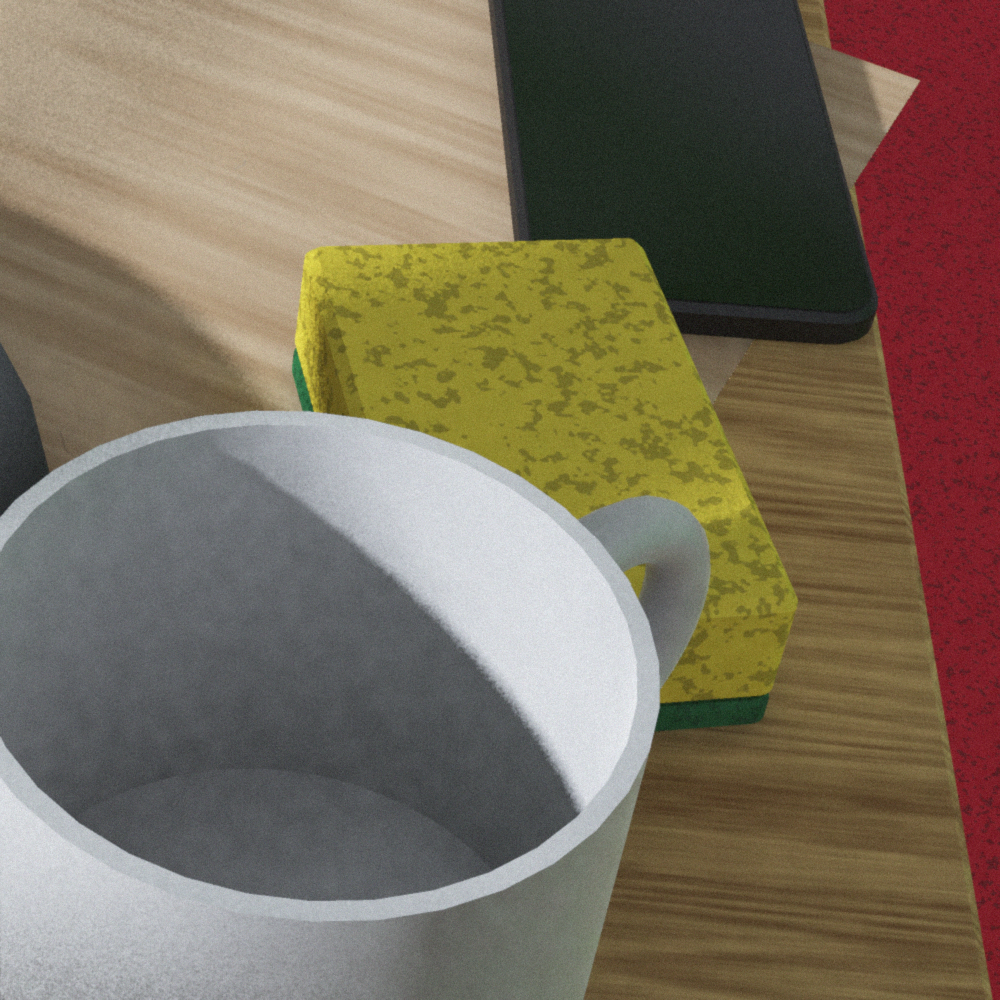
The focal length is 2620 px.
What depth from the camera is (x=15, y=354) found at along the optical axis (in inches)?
19.27

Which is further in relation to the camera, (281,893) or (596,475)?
(596,475)

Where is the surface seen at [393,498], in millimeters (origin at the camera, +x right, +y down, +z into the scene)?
(-15, 0, 377)

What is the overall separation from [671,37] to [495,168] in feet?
0.20

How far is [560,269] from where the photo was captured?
484 millimetres

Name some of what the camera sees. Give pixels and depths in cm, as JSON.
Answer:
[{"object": "mug", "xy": [321, 716], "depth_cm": 40.9}]

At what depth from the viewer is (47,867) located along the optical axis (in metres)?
0.31

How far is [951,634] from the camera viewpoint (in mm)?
1571

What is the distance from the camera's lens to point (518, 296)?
476 millimetres

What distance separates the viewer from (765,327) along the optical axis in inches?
20.54

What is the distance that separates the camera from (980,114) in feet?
6.61

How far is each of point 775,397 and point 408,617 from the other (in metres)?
0.14

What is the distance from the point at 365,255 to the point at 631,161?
0.09 meters

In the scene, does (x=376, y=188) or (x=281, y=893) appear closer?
(x=281, y=893)

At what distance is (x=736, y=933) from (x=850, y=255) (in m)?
0.18

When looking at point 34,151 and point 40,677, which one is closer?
point 40,677

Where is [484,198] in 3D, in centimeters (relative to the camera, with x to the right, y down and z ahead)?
(-0.3, -6.3, 54.9)

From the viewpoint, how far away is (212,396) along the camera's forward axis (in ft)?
1.60
